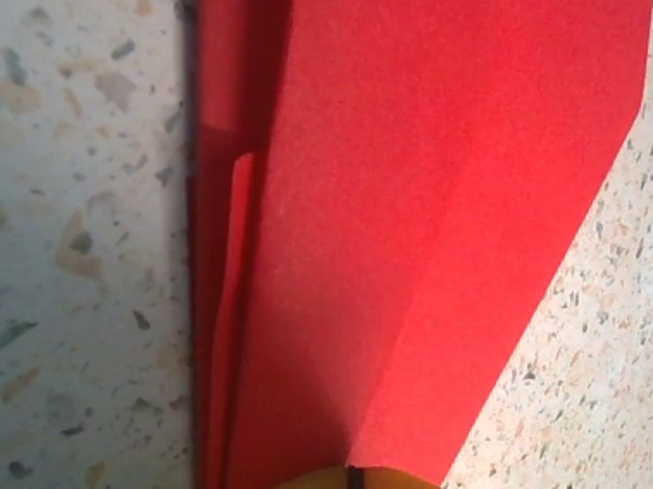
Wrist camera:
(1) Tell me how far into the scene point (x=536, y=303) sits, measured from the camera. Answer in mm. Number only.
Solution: 119
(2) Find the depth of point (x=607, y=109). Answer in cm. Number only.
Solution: 12.0
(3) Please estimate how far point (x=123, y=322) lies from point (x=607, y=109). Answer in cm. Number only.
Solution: 9.4
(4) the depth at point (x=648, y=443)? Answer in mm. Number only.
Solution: 183
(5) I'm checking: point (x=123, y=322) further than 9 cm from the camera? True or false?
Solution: false
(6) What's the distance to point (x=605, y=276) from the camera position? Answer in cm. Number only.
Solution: 14.0
